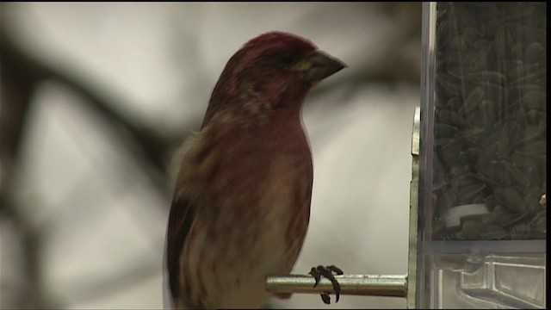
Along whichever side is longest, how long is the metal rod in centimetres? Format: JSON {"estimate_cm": 4.3}
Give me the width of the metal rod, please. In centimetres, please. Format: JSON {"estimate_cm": 0.5}
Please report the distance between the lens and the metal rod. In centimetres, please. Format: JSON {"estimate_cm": 40.0}
